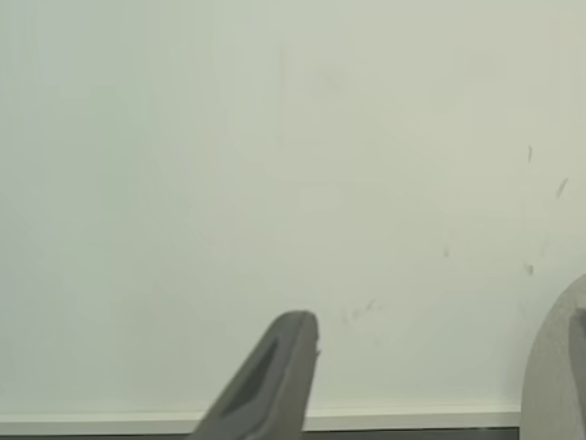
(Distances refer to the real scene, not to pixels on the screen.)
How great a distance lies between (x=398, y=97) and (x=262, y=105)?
0.438 feet

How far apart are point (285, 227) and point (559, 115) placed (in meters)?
0.31

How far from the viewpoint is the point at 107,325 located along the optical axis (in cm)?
80.8

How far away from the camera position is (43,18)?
0.70 metres

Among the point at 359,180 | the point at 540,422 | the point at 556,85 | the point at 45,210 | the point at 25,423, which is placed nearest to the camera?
the point at 540,422

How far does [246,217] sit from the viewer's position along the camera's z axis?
713 millimetres

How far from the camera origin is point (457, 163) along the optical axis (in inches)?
24.90

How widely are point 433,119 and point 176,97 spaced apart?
252 mm

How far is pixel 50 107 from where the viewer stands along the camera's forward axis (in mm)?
728

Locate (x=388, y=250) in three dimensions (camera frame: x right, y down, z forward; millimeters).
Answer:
(100, 31, 683)

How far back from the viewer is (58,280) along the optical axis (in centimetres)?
80.2

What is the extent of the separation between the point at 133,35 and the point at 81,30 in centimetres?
5.0

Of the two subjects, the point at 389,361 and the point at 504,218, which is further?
the point at 389,361

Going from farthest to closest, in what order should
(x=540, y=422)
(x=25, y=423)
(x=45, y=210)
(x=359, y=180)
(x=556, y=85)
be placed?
(x=25, y=423)
(x=45, y=210)
(x=359, y=180)
(x=556, y=85)
(x=540, y=422)

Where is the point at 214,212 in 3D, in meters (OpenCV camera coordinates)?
(-0.079, -0.006, 0.720)

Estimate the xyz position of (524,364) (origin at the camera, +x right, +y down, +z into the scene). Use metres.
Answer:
(0.263, 0.166, 0.687)

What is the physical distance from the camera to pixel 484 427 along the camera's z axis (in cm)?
71.8

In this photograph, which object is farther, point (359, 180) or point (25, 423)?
point (25, 423)

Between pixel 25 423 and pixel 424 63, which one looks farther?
pixel 25 423

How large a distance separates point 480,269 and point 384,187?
13.6cm

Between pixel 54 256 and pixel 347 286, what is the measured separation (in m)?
0.33

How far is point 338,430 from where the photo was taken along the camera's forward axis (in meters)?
0.77

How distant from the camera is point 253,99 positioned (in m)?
0.67
